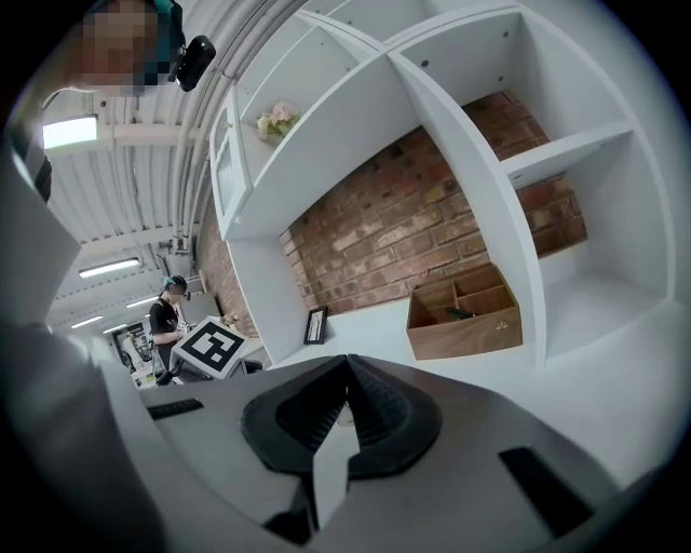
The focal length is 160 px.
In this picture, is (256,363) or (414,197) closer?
(256,363)

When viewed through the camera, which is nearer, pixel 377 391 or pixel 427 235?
pixel 377 391

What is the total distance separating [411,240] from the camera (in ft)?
1.56

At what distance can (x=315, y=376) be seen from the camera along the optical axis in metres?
0.08

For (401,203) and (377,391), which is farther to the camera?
(401,203)

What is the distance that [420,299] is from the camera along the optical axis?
35.8 centimetres

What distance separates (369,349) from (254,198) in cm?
53.5

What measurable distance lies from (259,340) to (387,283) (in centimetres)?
121.1

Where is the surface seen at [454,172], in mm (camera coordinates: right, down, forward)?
(247, -239, 300)

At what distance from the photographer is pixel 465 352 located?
22.9cm

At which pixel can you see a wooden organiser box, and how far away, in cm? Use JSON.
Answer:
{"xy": [464, 313], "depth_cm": 23.2}

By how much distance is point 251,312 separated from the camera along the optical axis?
0.54 meters

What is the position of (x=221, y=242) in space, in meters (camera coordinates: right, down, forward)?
(-1.342, -0.357, 1.483)

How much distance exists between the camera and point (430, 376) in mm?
70

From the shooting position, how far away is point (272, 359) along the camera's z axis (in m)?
0.54

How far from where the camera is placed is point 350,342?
1.696 ft

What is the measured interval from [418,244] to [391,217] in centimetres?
12.1

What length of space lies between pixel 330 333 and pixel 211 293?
8.043 ft
